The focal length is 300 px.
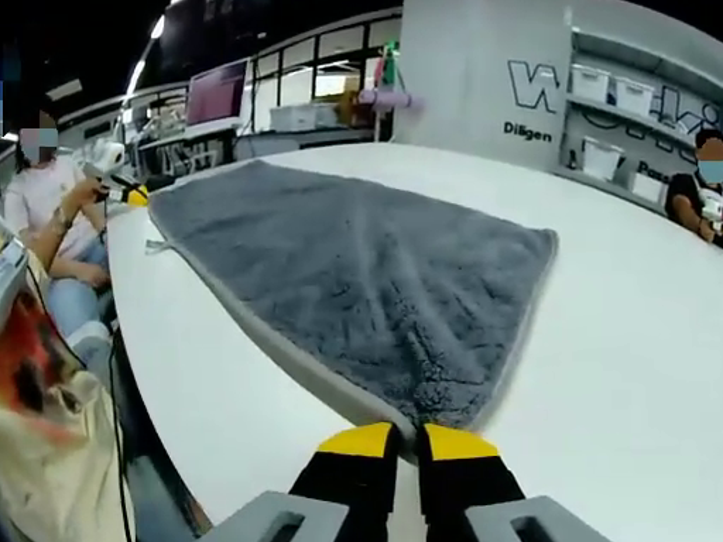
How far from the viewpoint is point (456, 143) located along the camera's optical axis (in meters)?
2.62

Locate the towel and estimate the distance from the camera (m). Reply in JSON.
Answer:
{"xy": [356, 275], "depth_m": 0.227}

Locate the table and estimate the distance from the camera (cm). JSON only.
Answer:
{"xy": [638, 360], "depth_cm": 13.1}

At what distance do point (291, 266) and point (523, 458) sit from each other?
0.21 metres

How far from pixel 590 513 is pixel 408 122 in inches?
124.49

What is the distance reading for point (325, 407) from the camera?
129mm

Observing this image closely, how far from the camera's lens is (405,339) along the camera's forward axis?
0.543ft

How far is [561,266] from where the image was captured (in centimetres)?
25.1

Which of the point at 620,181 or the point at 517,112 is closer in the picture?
the point at 620,181

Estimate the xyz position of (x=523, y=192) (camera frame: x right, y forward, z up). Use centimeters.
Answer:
(33.1, 54.3, 17.0)

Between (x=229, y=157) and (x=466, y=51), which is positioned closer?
(x=229, y=157)

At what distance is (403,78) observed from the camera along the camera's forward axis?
2589 millimetres

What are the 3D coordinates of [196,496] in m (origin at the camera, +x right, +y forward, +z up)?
(-0.072, 0.083, -0.089)

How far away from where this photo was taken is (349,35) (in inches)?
135.26

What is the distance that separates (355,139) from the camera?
9.046 ft

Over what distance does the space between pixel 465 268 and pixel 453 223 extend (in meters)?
0.10

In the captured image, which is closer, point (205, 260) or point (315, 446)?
point (315, 446)

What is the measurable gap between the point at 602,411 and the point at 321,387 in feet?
0.49

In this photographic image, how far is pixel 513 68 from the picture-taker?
1999mm
